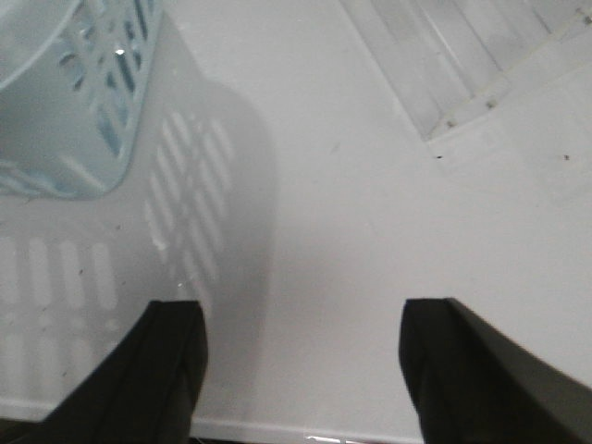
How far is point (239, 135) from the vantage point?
311 millimetres

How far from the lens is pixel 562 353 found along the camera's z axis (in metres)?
0.28

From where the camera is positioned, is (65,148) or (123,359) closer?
(123,359)

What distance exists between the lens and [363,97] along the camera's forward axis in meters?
0.32

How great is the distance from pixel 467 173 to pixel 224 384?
207 millimetres

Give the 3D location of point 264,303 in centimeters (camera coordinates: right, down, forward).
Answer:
(-1.8, 5.7, 28.1)

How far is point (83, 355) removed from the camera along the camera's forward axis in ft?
0.88

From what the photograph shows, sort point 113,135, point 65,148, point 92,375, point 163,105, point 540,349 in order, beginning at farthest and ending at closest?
point 163,105
point 540,349
point 113,135
point 65,148
point 92,375

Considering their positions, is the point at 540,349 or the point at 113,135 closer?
the point at 113,135

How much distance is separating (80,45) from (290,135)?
153 mm

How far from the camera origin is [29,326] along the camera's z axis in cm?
27.1

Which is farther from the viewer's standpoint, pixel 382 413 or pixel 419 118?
pixel 419 118

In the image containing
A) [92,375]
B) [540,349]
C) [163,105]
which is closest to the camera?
[92,375]

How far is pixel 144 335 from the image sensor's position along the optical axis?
0.09 m

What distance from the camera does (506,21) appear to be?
0.35m

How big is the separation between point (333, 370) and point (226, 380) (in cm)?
6.3

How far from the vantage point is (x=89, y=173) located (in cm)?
25.1

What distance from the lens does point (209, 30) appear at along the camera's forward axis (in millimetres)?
334

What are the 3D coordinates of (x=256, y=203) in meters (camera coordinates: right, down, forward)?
(-0.024, -0.005, 0.298)

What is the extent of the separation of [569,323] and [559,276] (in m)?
0.03

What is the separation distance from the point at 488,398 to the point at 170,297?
0.23 metres

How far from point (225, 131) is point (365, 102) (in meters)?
0.10

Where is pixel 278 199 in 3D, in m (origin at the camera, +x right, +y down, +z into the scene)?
(-0.009, -0.008, 0.300)
